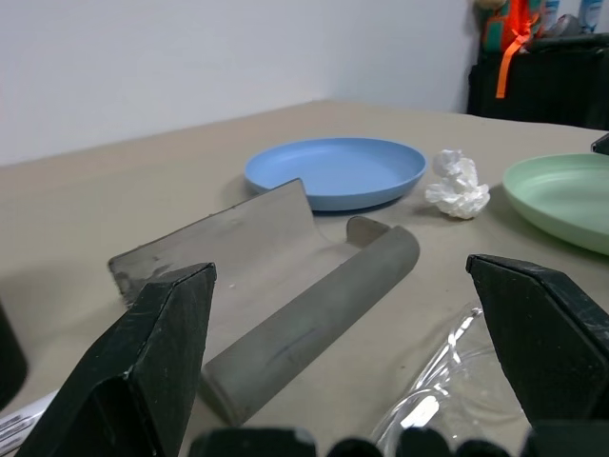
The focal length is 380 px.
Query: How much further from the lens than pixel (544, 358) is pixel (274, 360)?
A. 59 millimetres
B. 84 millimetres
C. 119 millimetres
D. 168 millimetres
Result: B.
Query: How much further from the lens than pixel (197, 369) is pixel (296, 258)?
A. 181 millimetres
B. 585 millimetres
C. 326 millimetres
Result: A.
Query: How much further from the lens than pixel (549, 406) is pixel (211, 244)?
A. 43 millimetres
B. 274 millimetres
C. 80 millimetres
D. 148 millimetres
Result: D.
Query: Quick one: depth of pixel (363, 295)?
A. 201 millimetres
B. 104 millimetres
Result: A.
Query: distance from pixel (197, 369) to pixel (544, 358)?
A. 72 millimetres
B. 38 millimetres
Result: A.
